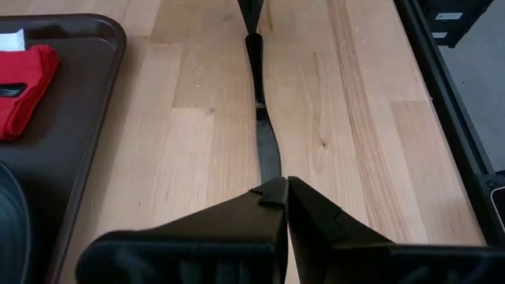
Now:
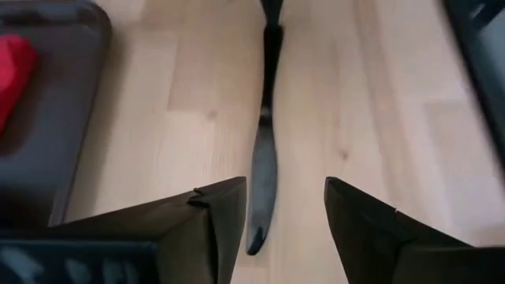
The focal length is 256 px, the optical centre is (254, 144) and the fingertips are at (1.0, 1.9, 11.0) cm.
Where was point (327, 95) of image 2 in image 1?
[309, 95]
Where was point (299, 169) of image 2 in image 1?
[287, 154]
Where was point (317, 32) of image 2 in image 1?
[300, 44]
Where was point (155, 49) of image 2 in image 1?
[162, 58]
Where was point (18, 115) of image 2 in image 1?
[42, 111]
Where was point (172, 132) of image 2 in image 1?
[176, 125]
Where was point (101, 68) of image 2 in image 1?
[116, 73]
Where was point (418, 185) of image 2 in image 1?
[386, 167]
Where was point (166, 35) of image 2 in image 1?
[172, 47]
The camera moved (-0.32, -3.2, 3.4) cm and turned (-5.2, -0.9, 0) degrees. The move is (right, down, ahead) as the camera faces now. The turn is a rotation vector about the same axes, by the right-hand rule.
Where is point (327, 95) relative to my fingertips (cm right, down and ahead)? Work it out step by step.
Same point in image 1: (309, 95)
Lens distortion: small
Corrected for the turn = (309, 95) rotated by (5.2, 0.9, 0) degrees = (314, 70)
Disparity in y = 70 - 95 = -25 px
Pixels from centre = 70 - 144 = -74 px
Depth = (focal length · move down - pixels from centre · move ahead) / disparity = (256 · (-3.2) - (-74) · 3.4) / (-25) = (-819.2 - (-251.6)) / (-25) = -567.6 / (-25) = 22.7 cm
Right of the camera = (x - centre x) · depth / focal length = (327 - 254) · 22.7 / 256 = 6.5 cm
Down from the camera = (y - centre y) · depth / focal length = (95 - 144) · 22.7 / 256 = -4.3 cm
Offset = (right, down, depth) - fingertips = (6.5, -4.3, 22.7) - (1.0, 1.9, 11.0) = (5.5, -6.2, 11.7) cm
Would closing now pinch that exact spot? no
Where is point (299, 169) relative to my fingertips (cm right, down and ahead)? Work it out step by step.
Same point in image 1: (287, 154)
Lens distortion: small
Corrected for the turn = (287, 154) rotated by (5.2, 0.9, 0) degrees = (291, 131)
Disparity in y = 131 - 169 = -38 px
Pixels from centre = 131 - 144 = -13 px
Depth = (focal length · move down - pixels from centre · move ahead) / disparity = (256 · (-3.2) - (-13) · 3.4) / (-38) = (-819.2 - (-44.2)) / (-38) = -775 / (-38) = 20.4 cm
Right of the camera = (x - centre x) · depth / focal length = (299 - 254) · 20.4 / 256 = 3.6 cm
Down from the camera = (y - centre y) · depth / focal length = (169 - 144) · 20.4 / 256 = 2.0 cm
Offset = (right, down, depth) - fingertips = (3.6, 2.0, 20.4) - (1.0, 1.9, 11.0) = (2.6, 0.1, 9.4) cm
Would closing now pinch that exact spot? no
